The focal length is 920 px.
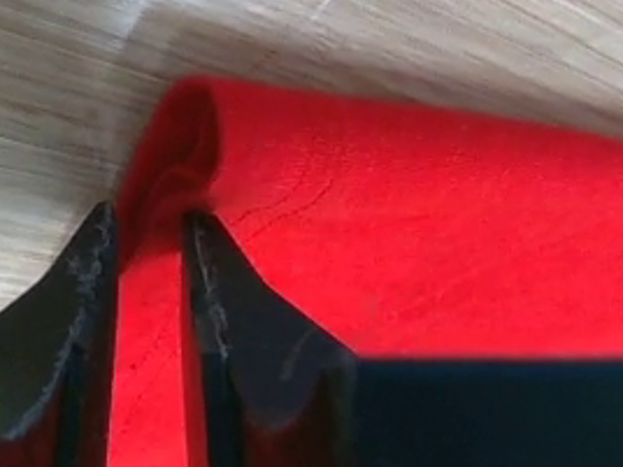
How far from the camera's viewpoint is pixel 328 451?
0.044 metres

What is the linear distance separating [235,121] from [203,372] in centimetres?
5.6

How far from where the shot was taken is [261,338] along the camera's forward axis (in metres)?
0.093

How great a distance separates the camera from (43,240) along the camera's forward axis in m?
0.151

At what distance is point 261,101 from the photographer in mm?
142

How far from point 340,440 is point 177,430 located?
0.546 feet

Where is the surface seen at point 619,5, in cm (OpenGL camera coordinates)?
(5.6, 4.2, -17.4)

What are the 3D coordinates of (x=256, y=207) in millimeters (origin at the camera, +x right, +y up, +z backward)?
(-9, 4, -151)

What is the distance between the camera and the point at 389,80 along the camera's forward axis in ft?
0.527

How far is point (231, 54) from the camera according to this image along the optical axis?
141mm

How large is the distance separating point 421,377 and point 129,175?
0.115m

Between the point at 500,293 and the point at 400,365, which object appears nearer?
the point at 400,365

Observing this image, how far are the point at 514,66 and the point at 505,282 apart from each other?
0.061 m

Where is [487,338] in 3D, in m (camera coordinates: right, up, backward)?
(0.041, -0.024, -0.234)

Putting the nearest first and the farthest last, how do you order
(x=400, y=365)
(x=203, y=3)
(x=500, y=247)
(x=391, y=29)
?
(x=400, y=365) → (x=203, y=3) → (x=391, y=29) → (x=500, y=247)

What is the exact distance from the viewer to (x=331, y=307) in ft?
0.644

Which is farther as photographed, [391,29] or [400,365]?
[391,29]

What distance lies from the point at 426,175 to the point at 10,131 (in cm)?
7.4

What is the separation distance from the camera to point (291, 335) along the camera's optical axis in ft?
0.307

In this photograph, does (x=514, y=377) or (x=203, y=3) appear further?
(x=203, y=3)

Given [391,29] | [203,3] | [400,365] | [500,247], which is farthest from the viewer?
[500,247]

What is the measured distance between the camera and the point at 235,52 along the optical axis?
0.141 m

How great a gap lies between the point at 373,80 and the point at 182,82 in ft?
0.122
